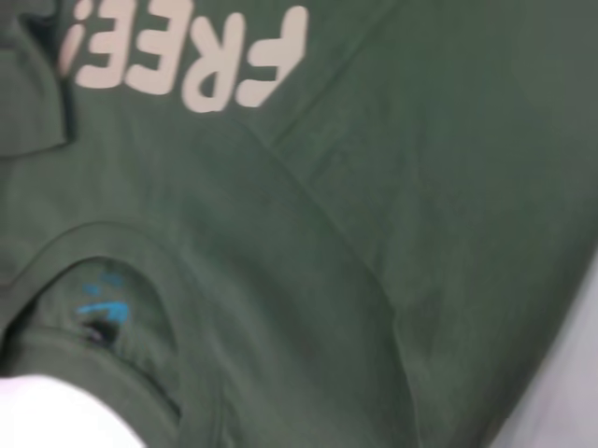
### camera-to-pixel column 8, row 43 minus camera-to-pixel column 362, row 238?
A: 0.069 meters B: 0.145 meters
B

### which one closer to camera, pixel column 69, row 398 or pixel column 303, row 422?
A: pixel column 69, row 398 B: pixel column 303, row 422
B

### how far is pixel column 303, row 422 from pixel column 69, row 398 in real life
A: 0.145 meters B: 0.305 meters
A

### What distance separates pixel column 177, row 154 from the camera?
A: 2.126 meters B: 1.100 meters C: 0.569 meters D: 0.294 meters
D

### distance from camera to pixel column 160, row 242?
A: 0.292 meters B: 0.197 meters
A

